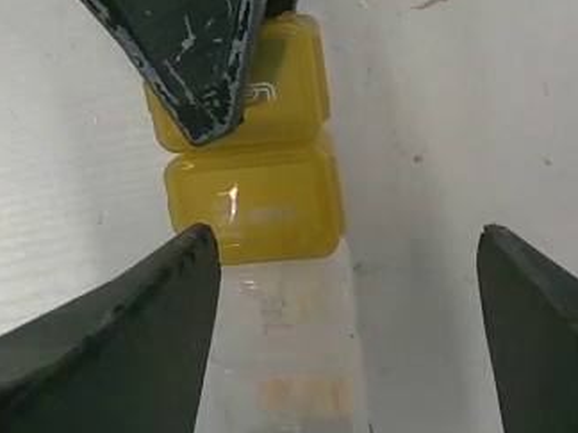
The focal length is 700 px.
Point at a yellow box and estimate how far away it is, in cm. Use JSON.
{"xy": [268, 202], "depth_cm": 16.1}
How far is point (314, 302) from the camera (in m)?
0.167
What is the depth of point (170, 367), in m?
0.112
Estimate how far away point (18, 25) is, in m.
0.224
